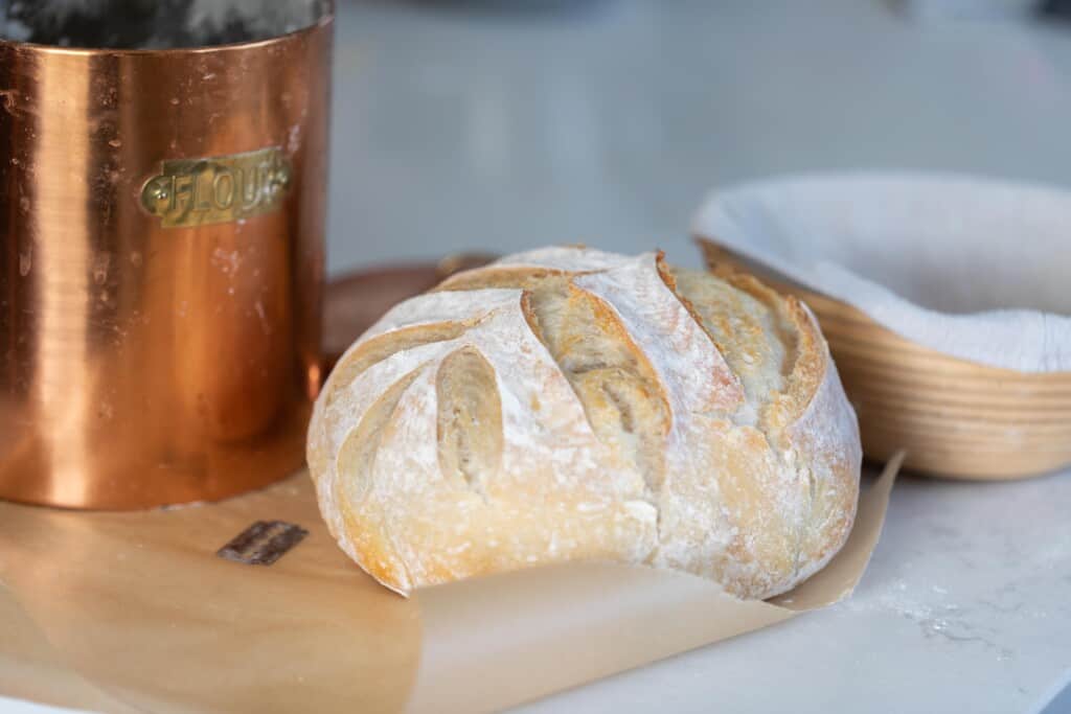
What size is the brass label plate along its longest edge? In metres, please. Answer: 0.06 meters
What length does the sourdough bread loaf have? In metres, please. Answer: 0.21 meters
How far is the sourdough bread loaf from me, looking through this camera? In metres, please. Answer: 0.76 meters
